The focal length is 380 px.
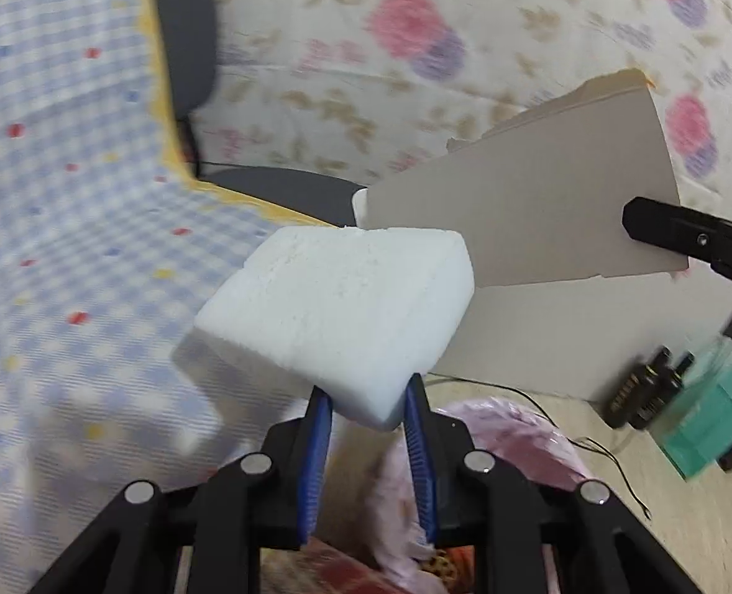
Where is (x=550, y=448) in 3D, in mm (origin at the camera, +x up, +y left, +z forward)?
(-187, -229, 408)

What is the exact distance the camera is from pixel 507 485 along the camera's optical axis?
6.2 cm

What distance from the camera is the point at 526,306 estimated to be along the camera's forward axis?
0.689 meters

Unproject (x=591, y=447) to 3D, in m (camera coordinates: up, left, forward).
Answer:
(-0.344, -0.515, 0.716)

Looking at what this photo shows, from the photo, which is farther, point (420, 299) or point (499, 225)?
point (499, 225)

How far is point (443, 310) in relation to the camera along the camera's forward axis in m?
0.121

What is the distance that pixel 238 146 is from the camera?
0.615 m

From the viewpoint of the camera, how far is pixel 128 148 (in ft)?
1.258

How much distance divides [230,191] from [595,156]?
38.9 cm

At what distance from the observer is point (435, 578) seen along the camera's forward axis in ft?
0.903

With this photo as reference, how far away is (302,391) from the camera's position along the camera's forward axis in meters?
0.108

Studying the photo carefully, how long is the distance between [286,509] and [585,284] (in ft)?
2.347

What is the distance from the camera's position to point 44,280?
245 mm

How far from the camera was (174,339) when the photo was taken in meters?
0.219

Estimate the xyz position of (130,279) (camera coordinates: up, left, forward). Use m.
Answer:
(0.014, 0.189, 0.265)

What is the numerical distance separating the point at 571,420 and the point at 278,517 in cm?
90.8

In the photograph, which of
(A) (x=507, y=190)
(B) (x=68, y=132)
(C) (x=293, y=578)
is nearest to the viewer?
(A) (x=507, y=190)

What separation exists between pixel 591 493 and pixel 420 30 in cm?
58.2

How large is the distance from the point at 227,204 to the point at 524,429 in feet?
1.454

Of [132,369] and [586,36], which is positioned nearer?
[132,369]

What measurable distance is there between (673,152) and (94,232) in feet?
2.736

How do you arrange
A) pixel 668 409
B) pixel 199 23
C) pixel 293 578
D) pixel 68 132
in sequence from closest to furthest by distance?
pixel 293 578 < pixel 68 132 < pixel 199 23 < pixel 668 409

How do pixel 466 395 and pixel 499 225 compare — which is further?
pixel 466 395
